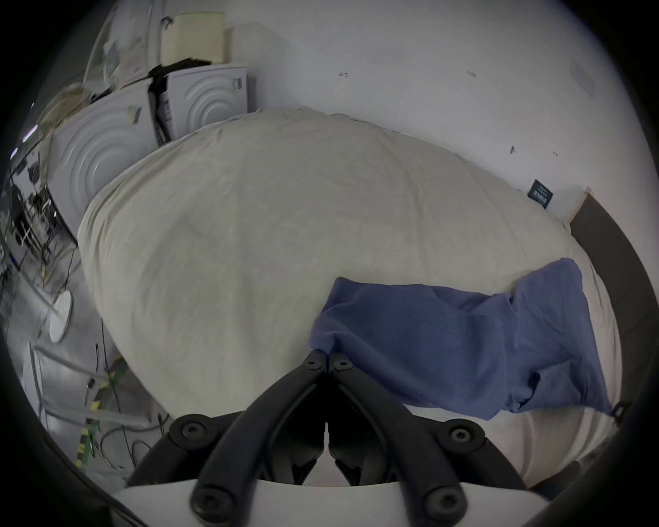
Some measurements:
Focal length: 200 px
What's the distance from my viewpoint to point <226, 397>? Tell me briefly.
Along the camera's viewing axis, point <226, 397> is 11.4 centimetres out.
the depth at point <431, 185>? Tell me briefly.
From where the picture was taken, point <431, 185> is about 35.3 centimetres away.
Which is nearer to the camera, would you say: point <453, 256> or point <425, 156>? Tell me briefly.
Measured from the camera, the closer of point <453, 256> and point <425, 156> is point <453, 256>.
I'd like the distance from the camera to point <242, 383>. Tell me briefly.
Seen from the camera, point <242, 383> lies at a depth of 12.3 centimetres.
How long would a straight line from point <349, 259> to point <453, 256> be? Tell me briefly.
The distance from point <349, 259> to point <453, 256> is 14.7 centimetres.
